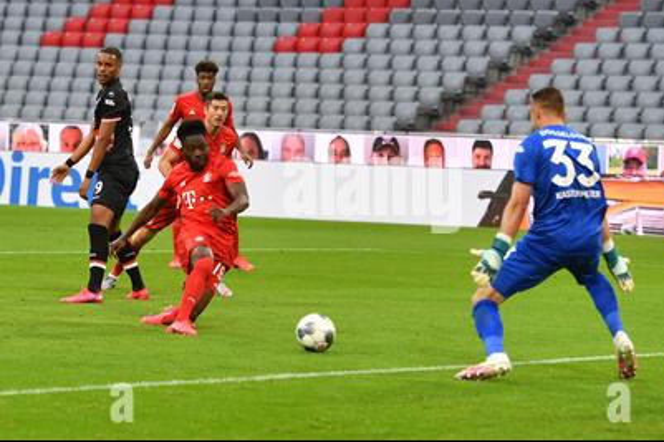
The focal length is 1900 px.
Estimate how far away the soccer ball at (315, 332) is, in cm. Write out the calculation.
Edges: (294, 332), (336, 332)
Real span ≈ 29.2 cm
Apparent span = 336 - 294 = 42 px
Depth = focal length * real span / apparent span = 1900 * 29.2 / 42 = 1321.0 cm
